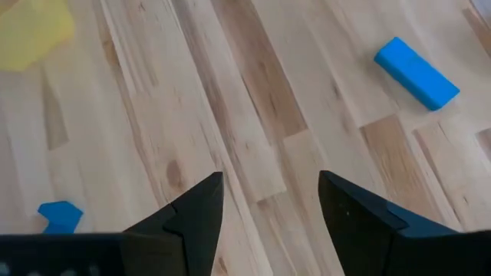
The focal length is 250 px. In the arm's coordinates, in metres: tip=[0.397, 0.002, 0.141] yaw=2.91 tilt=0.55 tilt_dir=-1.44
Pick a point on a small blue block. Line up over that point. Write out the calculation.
Small blue block: at (413, 72)
Going straight down, the gripper lands at: (292, 178)
Error right in the image ≈ 0.114 m
Error up in the image ≈ 0.098 m
Image right, in the arm's axes = (cos(yaw), sin(yaw)) = (cos(2.91), sin(2.91)) = (-0.973, 0.230)
Image up, in the arm's axes = (-sin(yaw), cos(yaw)) = (-0.230, -0.973)
Move = error right × image right + error up × image up = 0.114 × (-0.973, 0.230) + 0.098 × (-0.230, -0.973) = (-0.133, -0.069) m
Goal = tip + move = (0.397, 0.002) + (-0.133, -0.069) = (0.264, -0.067) m
Length of the move = √((-0.133)² + (-0.069)²) = 0.150 m
Lined up already (within 0.02 m)? 0.150 ≥ 0.02, so no
